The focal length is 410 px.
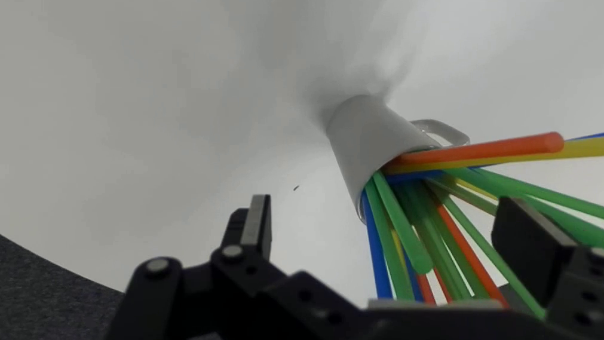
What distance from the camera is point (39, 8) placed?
0.27 metres

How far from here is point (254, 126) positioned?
0.37 m

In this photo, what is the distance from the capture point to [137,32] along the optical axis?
0.966 feet

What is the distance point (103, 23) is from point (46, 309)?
158.7 cm

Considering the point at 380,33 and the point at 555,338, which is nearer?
the point at 555,338

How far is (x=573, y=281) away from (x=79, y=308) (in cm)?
179.4

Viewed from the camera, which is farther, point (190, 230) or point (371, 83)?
point (190, 230)

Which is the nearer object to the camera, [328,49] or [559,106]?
[328,49]

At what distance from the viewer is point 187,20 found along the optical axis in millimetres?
299

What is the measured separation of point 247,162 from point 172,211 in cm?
9.0

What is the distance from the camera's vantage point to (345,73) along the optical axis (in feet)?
1.20

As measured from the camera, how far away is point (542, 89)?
0.45m

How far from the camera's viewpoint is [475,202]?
0.31m

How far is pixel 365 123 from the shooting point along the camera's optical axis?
345 mm

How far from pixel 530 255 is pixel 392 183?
20.6 centimetres

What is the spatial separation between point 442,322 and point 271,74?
29.0 cm

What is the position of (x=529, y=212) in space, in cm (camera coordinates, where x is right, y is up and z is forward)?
(7.8, -1.4, 14.1)

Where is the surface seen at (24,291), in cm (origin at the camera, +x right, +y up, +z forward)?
(-96.6, -42.1, 143.1)

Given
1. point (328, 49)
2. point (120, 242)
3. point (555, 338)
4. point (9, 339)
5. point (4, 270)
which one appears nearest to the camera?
point (555, 338)

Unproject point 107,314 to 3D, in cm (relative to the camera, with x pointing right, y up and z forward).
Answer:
(-76.7, -56.7, 162.5)

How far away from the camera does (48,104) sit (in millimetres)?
308

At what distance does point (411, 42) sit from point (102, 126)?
0.902 ft

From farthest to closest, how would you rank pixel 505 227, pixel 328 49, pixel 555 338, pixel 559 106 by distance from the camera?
pixel 559 106 > pixel 328 49 > pixel 505 227 > pixel 555 338
